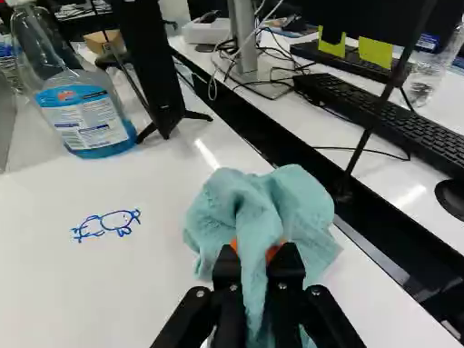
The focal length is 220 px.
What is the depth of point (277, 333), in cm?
10.3
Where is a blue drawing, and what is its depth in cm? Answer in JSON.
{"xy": [107, 223], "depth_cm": 29.2}
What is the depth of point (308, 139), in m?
0.41
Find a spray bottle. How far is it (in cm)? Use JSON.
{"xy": [83, 110], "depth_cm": 31.8}
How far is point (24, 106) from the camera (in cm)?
50.2
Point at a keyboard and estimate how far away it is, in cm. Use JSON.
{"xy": [396, 124], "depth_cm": 39.7}
